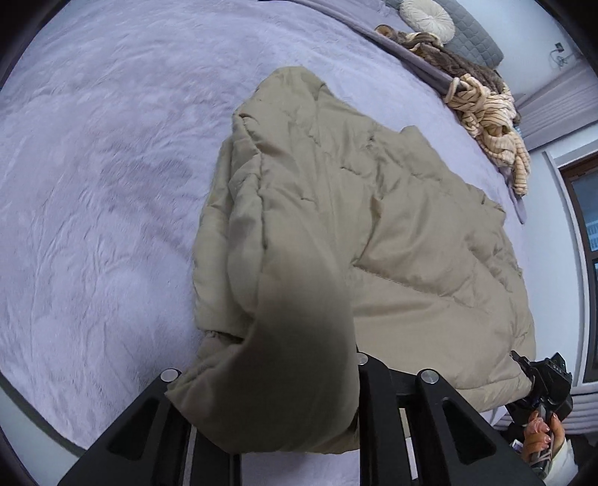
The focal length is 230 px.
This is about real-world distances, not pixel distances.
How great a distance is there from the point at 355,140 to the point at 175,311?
207 mm

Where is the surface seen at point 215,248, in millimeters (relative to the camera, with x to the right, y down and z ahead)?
(-45, -4, 116)

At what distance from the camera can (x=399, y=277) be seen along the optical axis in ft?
0.579

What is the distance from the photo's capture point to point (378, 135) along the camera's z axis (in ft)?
0.726

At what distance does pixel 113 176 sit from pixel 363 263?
203mm

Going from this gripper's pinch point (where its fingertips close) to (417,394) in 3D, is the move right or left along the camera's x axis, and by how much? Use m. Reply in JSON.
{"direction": "right", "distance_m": 0.039}

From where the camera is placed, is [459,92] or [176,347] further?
[459,92]

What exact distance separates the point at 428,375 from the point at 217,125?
0.738 ft

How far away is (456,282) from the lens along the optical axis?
0.195m

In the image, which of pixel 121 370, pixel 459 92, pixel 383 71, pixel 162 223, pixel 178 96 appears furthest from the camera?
pixel 459 92

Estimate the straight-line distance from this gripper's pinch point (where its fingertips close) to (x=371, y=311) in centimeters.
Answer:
6.0

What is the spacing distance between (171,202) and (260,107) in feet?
0.299

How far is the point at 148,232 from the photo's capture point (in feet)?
0.428

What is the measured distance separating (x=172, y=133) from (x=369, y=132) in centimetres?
19.2

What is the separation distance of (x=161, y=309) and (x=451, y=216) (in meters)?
0.278

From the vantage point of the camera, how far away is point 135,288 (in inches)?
4.62

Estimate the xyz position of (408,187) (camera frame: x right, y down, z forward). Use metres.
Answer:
(0.104, -0.067, 0.204)

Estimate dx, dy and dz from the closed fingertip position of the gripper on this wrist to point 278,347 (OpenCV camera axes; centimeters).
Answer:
(-0.6, -1.0, -7.0)

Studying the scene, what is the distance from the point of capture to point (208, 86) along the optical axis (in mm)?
179

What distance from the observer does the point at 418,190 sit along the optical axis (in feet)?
0.690

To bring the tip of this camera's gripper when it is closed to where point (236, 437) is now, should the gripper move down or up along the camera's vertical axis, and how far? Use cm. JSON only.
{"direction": "down", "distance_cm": 1.8}

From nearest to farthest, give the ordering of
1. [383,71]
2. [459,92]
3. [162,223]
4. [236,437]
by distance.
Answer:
[236,437] → [162,223] → [383,71] → [459,92]

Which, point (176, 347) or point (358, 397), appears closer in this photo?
point (358, 397)

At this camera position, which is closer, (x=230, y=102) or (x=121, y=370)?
(x=121, y=370)

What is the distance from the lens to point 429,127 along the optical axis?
1.232 ft

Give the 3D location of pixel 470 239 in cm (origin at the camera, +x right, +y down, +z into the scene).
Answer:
(19.4, -1.9, 21.7)

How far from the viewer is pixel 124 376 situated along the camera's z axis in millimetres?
96
